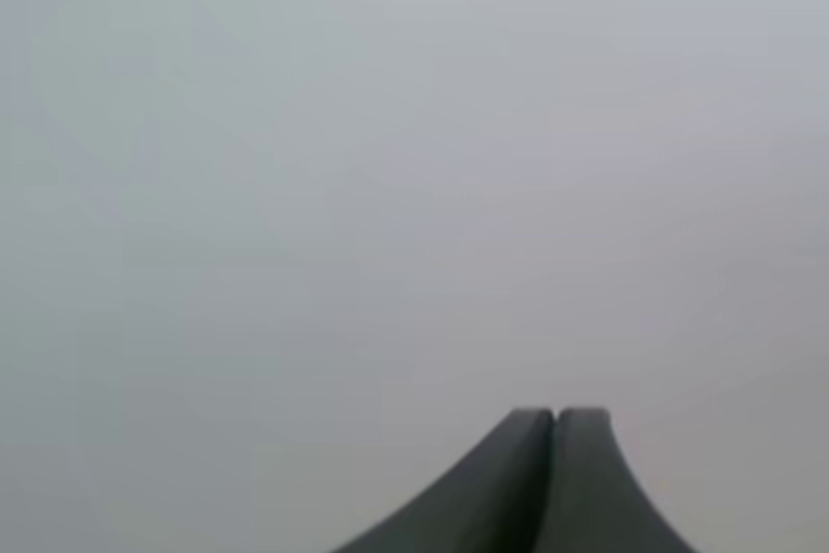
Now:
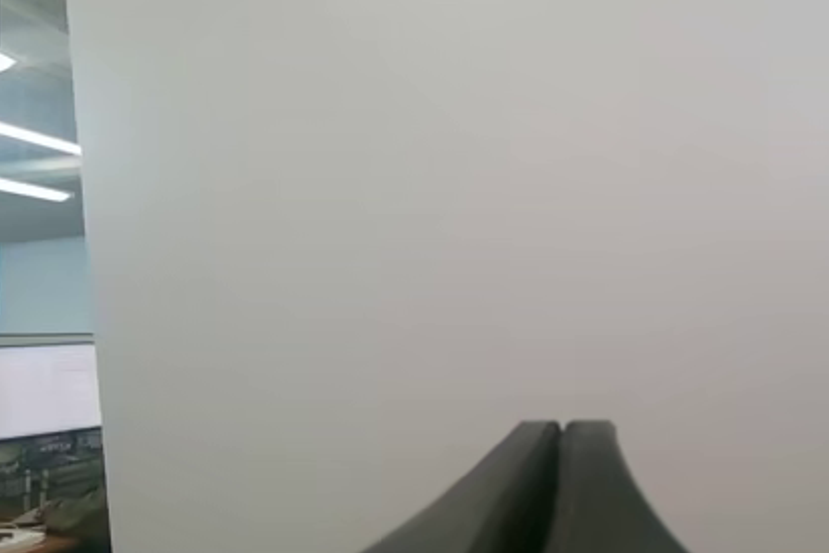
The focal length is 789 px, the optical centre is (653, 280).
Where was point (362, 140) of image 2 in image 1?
[6, 119]
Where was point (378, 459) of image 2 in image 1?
out of view
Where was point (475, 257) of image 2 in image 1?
[224, 290]
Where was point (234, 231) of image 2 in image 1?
out of view
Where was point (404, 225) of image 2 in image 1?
[106, 248]
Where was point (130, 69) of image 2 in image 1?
out of view
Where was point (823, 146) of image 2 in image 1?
[714, 112]
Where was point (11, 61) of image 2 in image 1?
out of view
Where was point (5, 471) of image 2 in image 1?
out of view
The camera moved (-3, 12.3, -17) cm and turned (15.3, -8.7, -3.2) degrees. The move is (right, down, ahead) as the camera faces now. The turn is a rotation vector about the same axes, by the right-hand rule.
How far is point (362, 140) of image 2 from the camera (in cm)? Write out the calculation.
Same point in image 1: (6, 119)
Lens distortion: too large to triangulate
Depth ≈ 60.4 cm
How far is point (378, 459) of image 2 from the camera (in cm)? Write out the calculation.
Same point in image 1: out of view, so can't triangulate
Depth ≈ 58.9 cm
